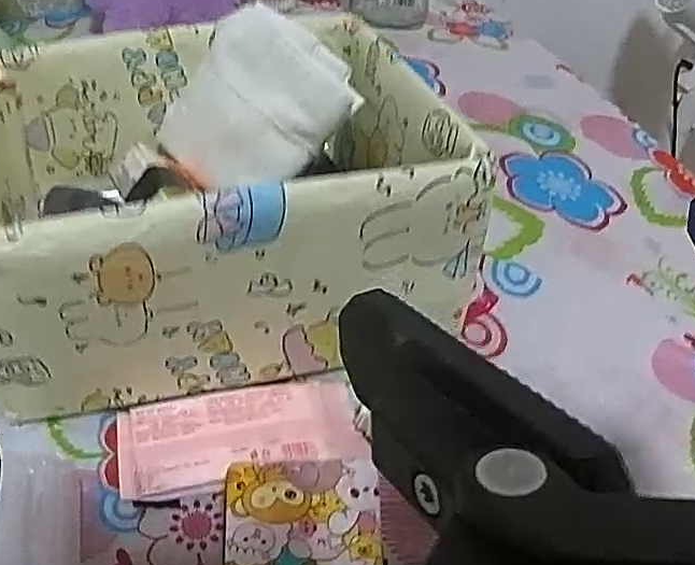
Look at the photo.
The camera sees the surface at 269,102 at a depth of 288mm.
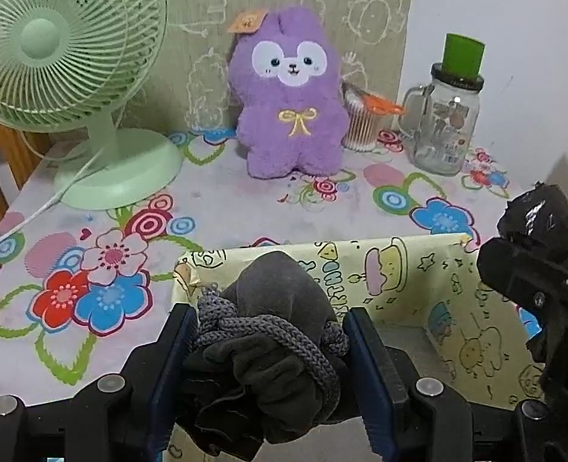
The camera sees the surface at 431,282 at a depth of 256mm.
